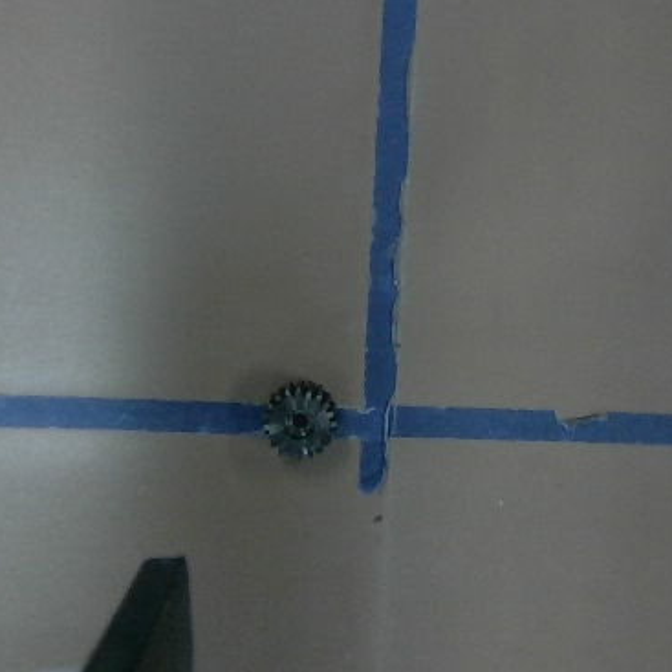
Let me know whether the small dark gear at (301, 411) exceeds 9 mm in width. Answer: Yes.
